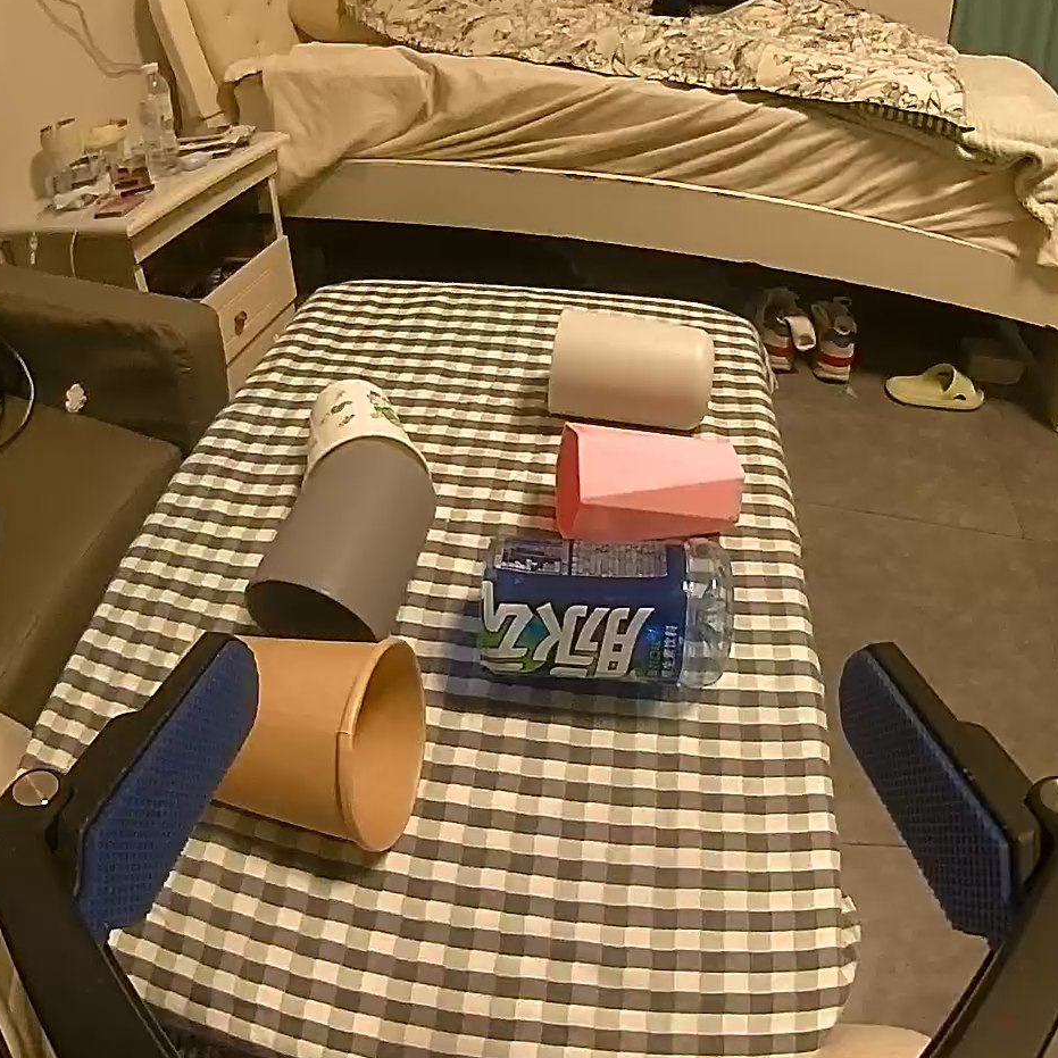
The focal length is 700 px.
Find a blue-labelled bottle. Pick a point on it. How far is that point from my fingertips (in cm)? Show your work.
Where the fingertips would meet: pixel (557, 632), depth ≈ 12.9 cm
Blue-labelled bottle: pixel (574, 611), depth ≈ 28.8 cm
Ahead = object depth - fingertip depth = 28.8 - 12.9 = 15.9 cm
Right of the fingertips ≈ 0.8 cm
Down from the fingertips ≈ 3.6 cm
Total distance = √(ahead² + right² + down²) = √(15.9² + 0.8² + 3.6²) = 16.3 cm
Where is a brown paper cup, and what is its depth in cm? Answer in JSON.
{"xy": [334, 750], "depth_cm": 21.5}
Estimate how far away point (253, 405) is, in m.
0.48
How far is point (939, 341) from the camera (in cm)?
151.4
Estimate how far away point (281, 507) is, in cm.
40.5
